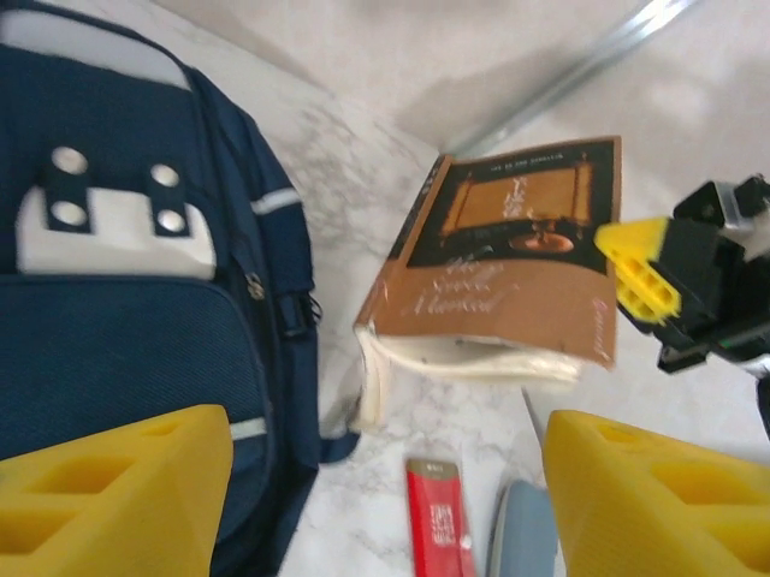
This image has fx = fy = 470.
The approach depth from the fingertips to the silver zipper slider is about 9in.
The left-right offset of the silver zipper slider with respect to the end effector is 4in left.
